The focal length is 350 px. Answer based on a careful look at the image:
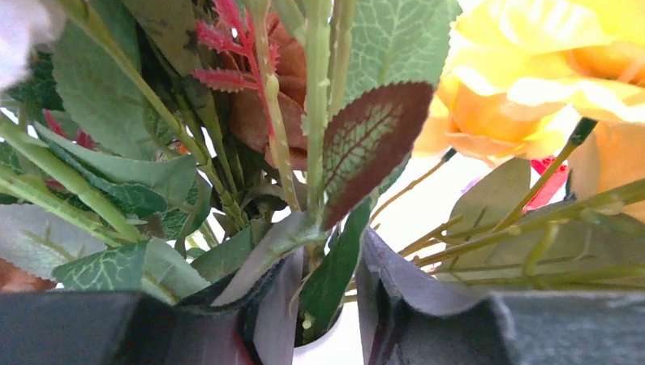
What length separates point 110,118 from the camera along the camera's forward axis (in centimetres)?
9.6

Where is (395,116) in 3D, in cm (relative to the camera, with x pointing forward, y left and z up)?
(6.8, -1.4, 1.3)

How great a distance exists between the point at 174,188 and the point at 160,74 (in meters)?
0.033

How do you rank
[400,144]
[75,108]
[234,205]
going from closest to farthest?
[400,144], [75,108], [234,205]

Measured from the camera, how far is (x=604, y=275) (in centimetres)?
9.7

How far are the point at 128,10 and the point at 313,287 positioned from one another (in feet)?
0.322

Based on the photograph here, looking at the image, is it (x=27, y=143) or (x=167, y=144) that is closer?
(x=27, y=143)

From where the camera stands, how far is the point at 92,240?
3.98 inches

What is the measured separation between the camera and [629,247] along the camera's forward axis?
95 mm

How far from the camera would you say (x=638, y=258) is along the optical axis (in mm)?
93

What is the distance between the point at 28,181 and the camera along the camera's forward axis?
0.088 meters

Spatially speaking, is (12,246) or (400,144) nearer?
(400,144)

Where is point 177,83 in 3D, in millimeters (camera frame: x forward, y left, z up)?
(101, 42, 28)

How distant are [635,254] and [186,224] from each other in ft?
0.448

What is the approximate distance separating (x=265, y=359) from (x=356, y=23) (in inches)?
3.12

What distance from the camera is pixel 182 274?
0.337 feet

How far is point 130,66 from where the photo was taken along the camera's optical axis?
9.2 cm

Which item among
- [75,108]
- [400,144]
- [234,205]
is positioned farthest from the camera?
[234,205]

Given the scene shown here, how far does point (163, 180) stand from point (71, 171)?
2.2cm

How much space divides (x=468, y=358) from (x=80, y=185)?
0.097m

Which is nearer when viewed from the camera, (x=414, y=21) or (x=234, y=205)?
(x=414, y=21)

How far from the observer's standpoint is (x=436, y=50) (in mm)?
77

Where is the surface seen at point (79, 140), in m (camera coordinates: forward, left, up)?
(0.094, 0.064, 0.011)
